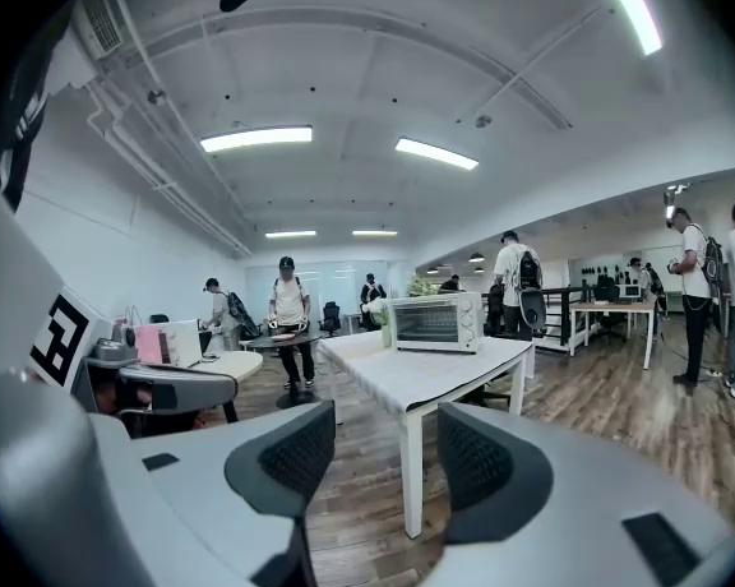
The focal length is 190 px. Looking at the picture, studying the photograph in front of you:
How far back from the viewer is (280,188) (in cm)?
422.7

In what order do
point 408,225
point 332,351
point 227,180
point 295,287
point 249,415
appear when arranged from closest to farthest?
point 332,351, point 249,415, point 295,287, point 227,180, point 408,225

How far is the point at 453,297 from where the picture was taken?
83.1 centimetres

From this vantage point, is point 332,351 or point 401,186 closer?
point 332,351

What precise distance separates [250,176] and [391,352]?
471.6 cm

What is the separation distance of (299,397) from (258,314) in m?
3.969

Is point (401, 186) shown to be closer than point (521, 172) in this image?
No

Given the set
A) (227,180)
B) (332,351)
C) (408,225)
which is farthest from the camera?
(408,225)

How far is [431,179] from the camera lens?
4316 mm

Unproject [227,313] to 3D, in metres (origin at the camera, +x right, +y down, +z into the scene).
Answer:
(-2.589, 0.329, 3.159)

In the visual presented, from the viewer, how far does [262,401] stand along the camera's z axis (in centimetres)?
212.0

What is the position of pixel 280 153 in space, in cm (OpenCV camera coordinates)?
(-171.0, -271.1, 317.7)

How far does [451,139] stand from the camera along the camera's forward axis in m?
2.914

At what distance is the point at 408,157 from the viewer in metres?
3.619

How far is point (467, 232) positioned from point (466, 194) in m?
0.961

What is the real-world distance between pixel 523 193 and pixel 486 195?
901 mm

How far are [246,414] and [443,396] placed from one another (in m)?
2.335

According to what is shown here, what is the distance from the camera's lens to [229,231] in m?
4.203

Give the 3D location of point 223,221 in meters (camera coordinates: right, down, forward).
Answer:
(-3.409, -1.744, 3.935)

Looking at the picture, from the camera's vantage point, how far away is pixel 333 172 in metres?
3.988

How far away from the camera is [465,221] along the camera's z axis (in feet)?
14.430

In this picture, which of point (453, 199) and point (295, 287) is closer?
point (295, 287)

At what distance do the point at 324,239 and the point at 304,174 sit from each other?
237.3 cm
